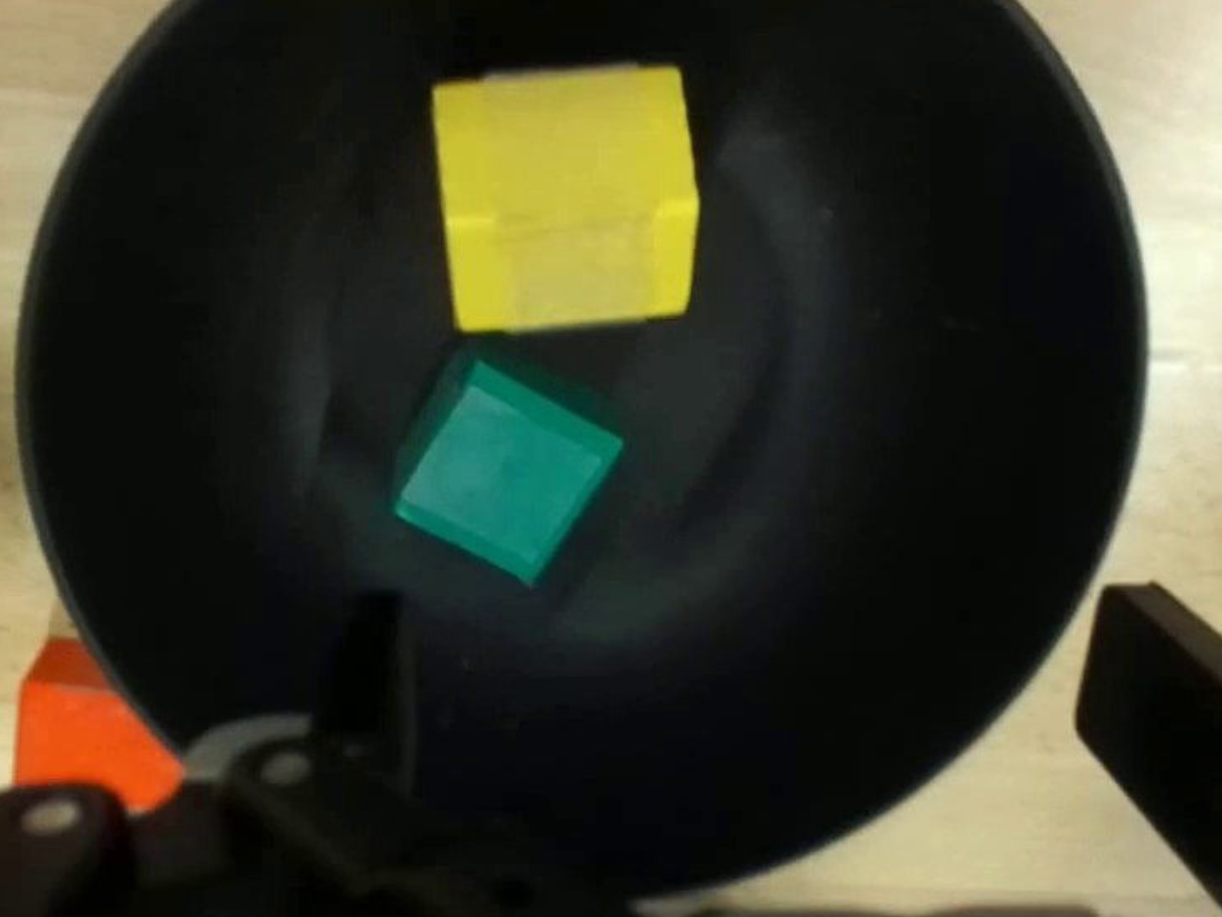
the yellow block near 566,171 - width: 4 centimeters
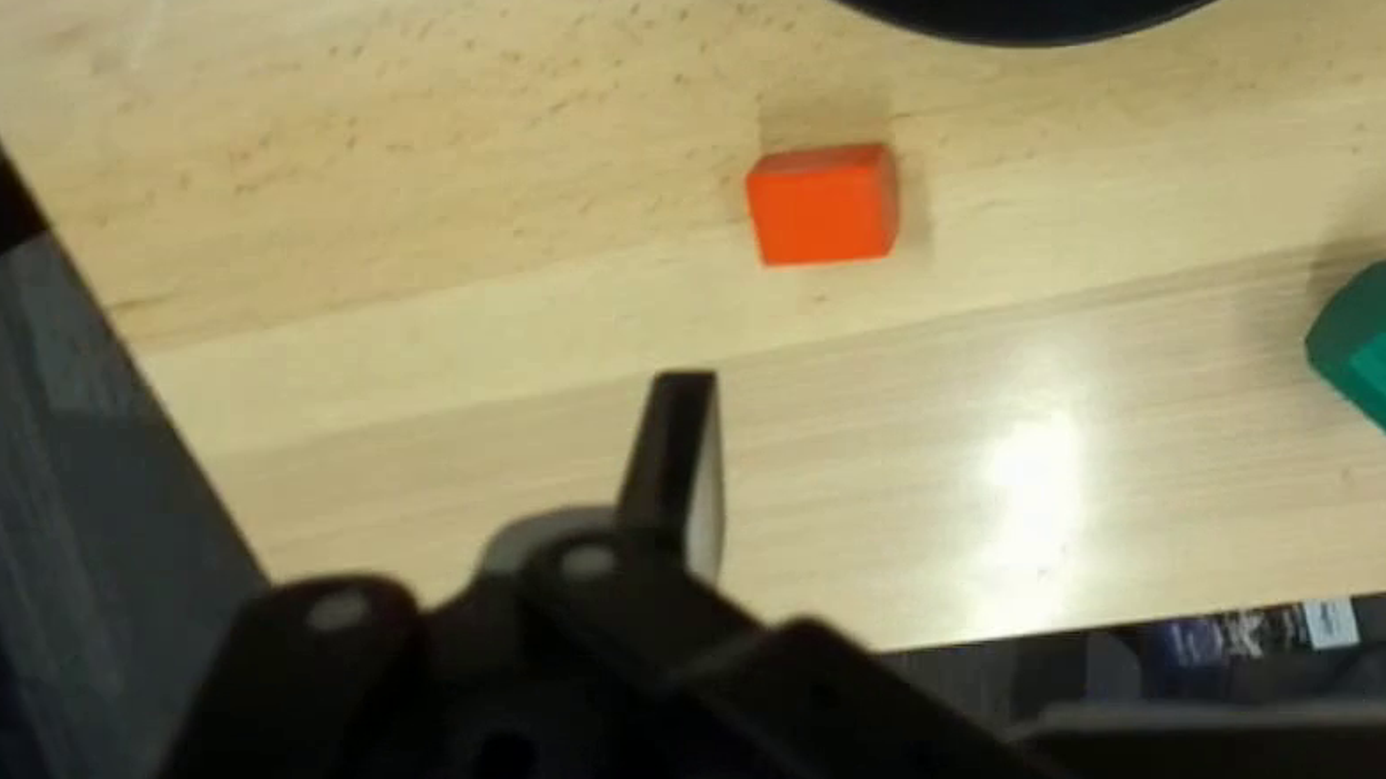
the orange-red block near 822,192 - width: 4 centimeters
